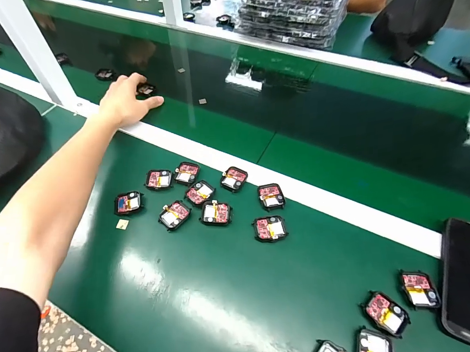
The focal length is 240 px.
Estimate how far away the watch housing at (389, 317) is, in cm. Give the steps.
Edge pixels: (365, 301), (405, 329)
Actual size ≈ 5.8 cm
Apparent size = √((405 − 365)² + (329 − 301)²) = 49 px
Depth = focal length × actual size / apparent size = 240 × 5.8 / 49 = 28.4 cm
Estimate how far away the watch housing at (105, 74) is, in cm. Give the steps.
Edge pixels: (94, 74), (116, 75)
Actual size ≈ 5.5 cm
Apparent size = √((116 − 94)² + (75 − 74)²) = 22 px
Depth = focal length × actual size / apparent size = 240 × 5.5 / 22 = 60.0 cm
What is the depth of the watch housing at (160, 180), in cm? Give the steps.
Edge pixels: (145, 180), (172, 180)
Actual size ≈ 4.5 cm
Apparent size = 172 − 145 = 27 px
Depth = focal length × actual size / apparent size = 240 × 4.5 / 27 = 40.0 cm
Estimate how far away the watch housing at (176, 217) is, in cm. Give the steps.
Edge pixels: (162, 224), (184, 203)
Actual size ≈ 4.7 cm
Apparent size = √((184 − 162)² + (224 − 203)²) = 30 px
Depth = focal length × actual size / apparent size = 240 × 4.7 / 30 = 37.6 cm
